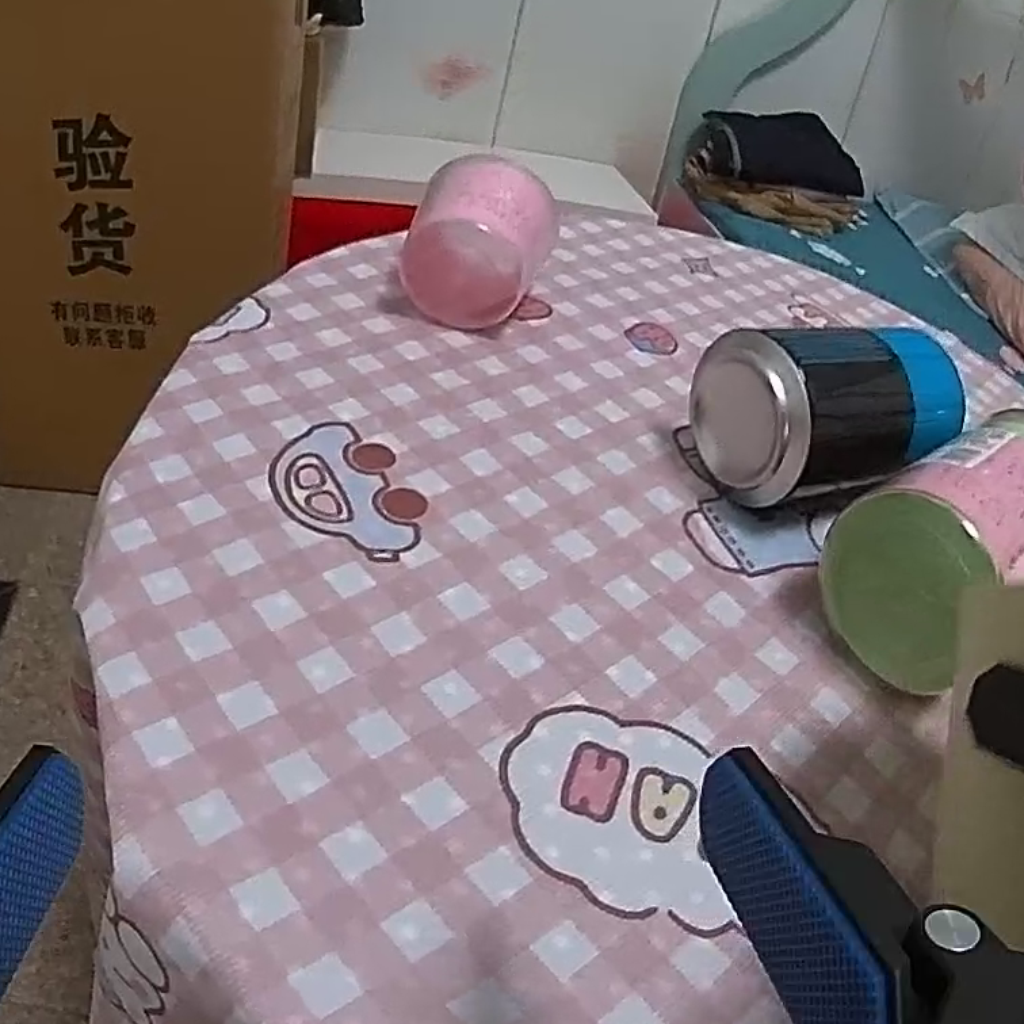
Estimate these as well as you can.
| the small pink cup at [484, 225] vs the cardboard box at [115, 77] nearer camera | The small pink cup. |
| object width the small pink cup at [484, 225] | 57 mm. |
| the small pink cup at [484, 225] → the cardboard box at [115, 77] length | 718 mm. |
